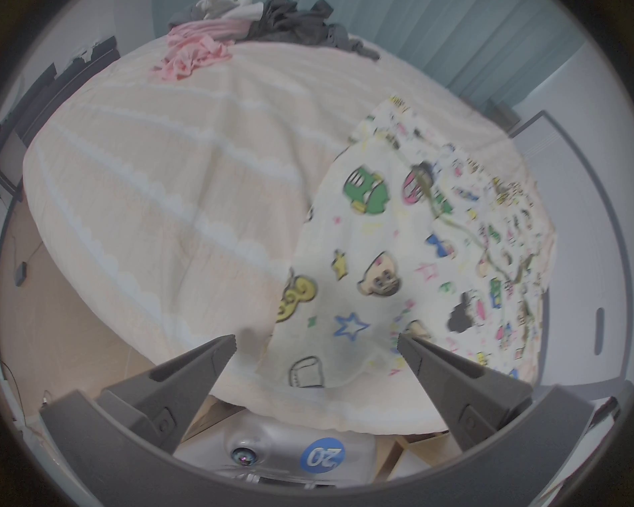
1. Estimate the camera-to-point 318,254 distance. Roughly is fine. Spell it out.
Fourteen centimetres
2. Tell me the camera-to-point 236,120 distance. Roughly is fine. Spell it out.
Fifteen centimetres
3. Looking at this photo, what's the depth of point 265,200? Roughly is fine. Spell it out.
Fourteen centimetres
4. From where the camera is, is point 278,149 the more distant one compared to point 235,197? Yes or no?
Yes
